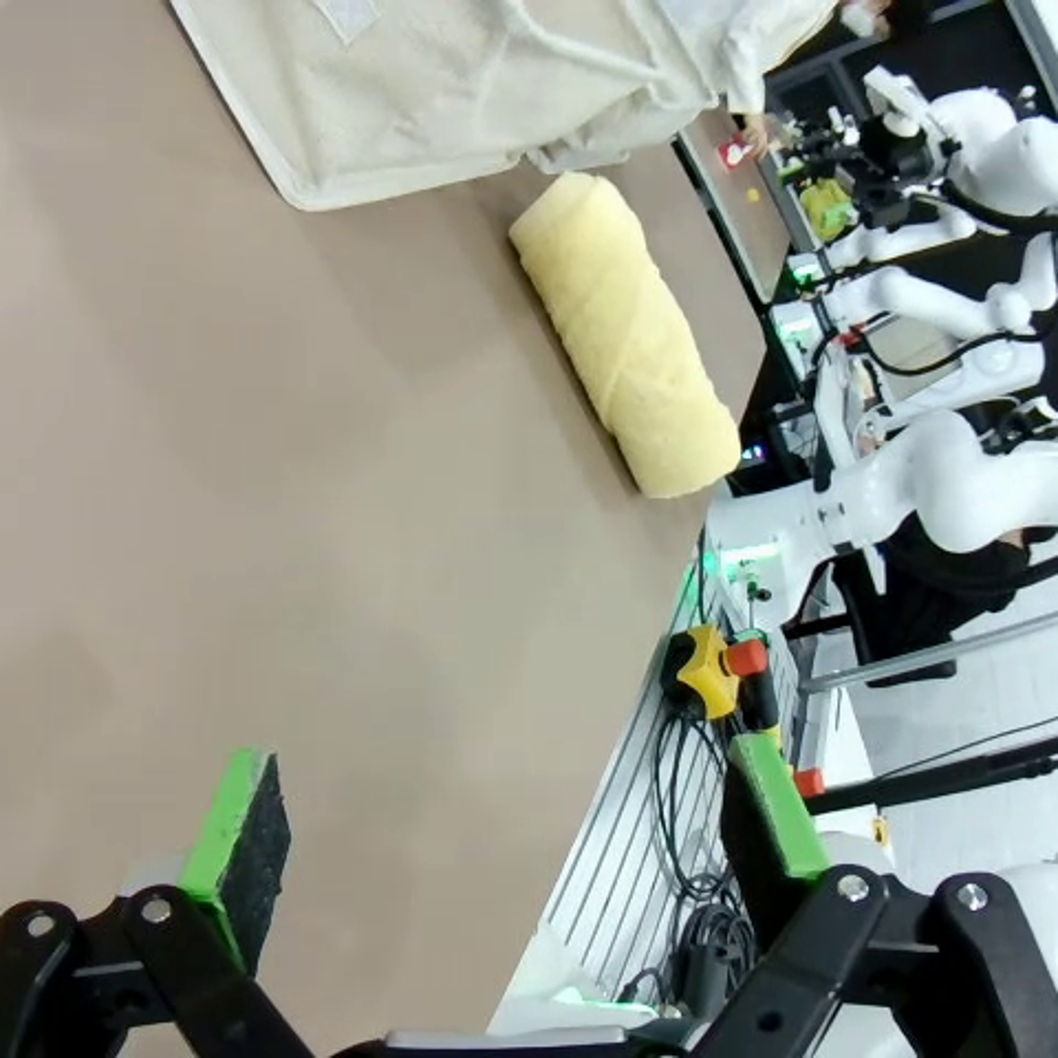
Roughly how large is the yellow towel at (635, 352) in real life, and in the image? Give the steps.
Actual span ~ 21.7 cm
Edge pixels: (552, 186), (702, 486)
Span in pixels = sqrt((702 - 552)**2 + (486 - 186)**2) = 335 px
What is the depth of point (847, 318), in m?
1.883
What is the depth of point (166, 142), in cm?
28.2
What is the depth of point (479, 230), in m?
0.472
